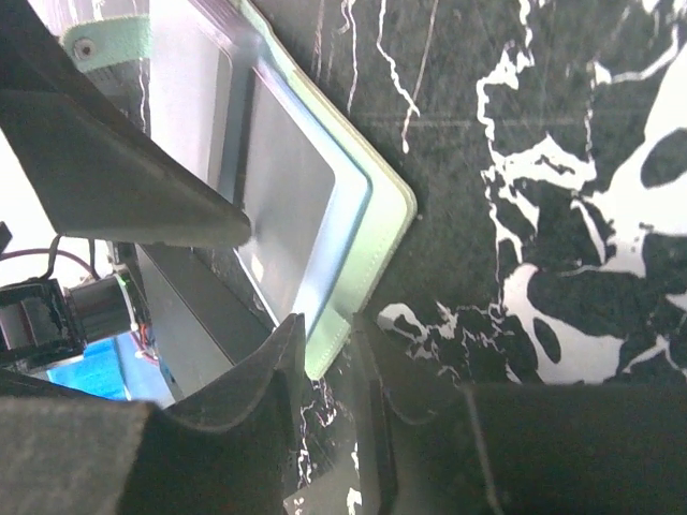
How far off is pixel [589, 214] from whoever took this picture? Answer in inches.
3.3 in
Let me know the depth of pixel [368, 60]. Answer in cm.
11.9 cm
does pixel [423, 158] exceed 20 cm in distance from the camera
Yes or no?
no
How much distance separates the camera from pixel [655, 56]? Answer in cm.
7.0 cm
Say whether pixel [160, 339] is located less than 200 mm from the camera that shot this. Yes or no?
no
